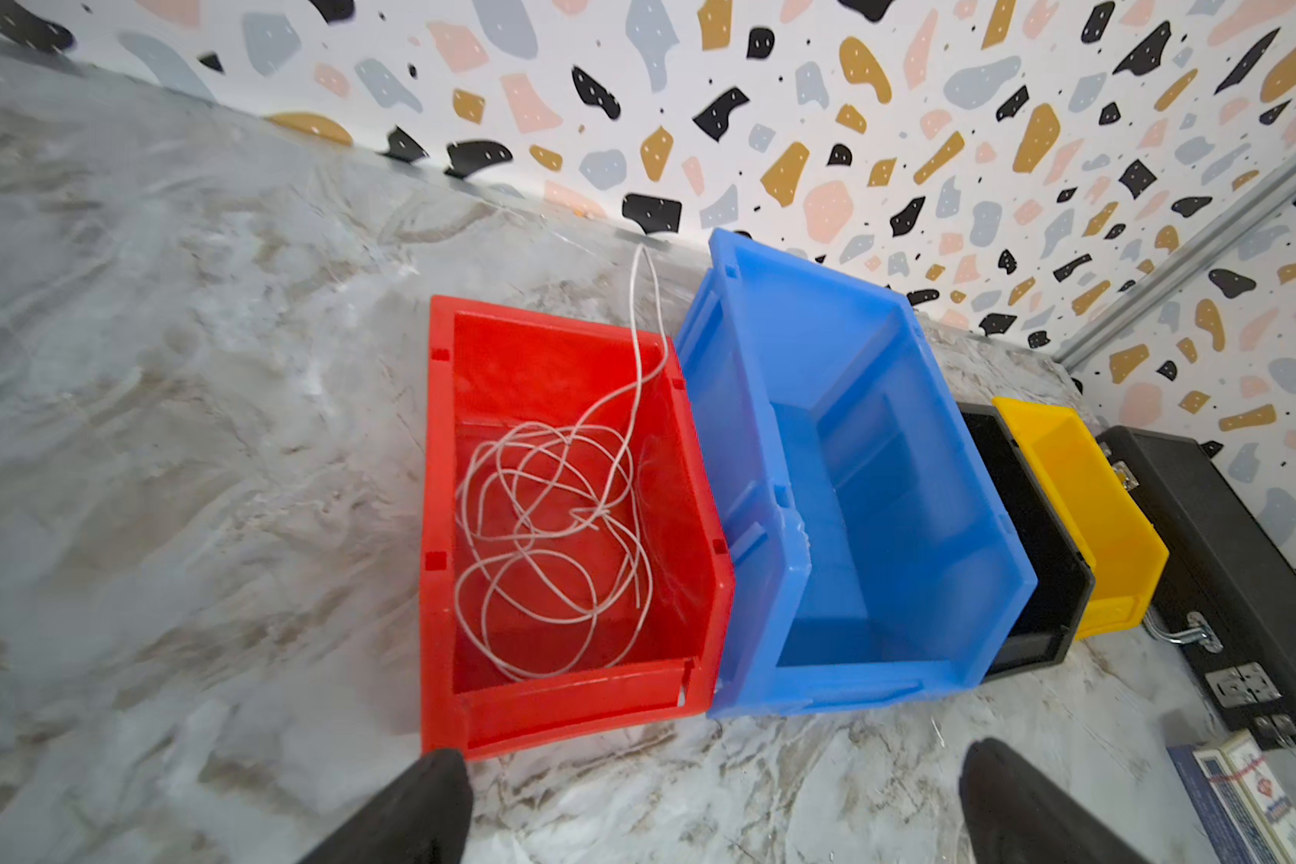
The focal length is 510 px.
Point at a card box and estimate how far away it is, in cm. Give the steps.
Location: (1252, 818)
Edges: (1210, 837), (1288, 796)
Span in the image = sqrt((1288 - 1210)^2 + (837 - 796)^2) = 88 px
True span ≈ 6.6 cm
Depth = focal length * true span / span in the image = 510 * 6.6 / 88 = 38.2 cm
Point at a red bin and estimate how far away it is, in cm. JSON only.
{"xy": [435, 477], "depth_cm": 19.3}
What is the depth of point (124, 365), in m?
0.237
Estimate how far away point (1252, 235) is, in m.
0.613
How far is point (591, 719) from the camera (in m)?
0.213
